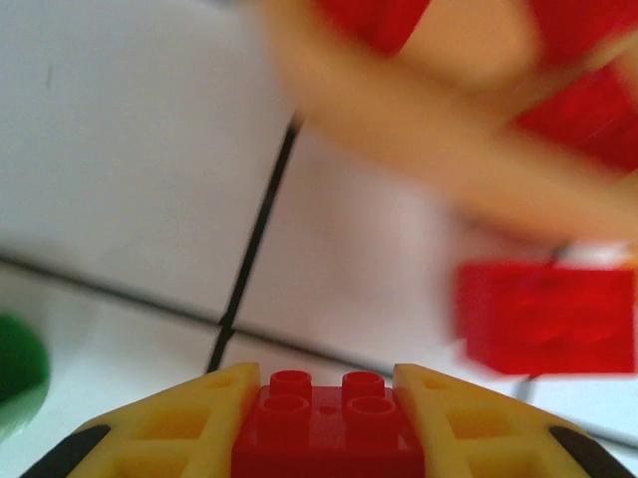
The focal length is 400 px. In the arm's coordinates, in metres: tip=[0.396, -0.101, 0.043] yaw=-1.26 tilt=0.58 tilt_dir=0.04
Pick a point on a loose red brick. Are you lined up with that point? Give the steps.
Loose red brick: at (546, 316)
Spot straight below the gripper: (323, 384)
Error right in the picture ~ 0.066 m
Error up in the picture ~ 0.015 m
Picture right, in the arm's axes = (cos(yaw), sin(yaw)) = (cos(-1.26), sin(-1.26)) = (0.306, -0.952)
Picture up, in the arm's axes = (-sin(yaw), cos(yaw)) = (0.952, 0.306)
Move = error right * picture right + error up * picture up = 0.066 * (0.306, -0.952) + 0.015 * (0.952, 0.306) = (0.034, -0.058) m
New position = tip + move = (0.396, -0.101) + (0.034, -0.058) = (0.430, -0.159) m
Length of the move = sqrt(0.034**2 + (-0.058)**2) = 0.067 m
Lined up (within 0.02 m)? 0.067 >= 0.02, so no
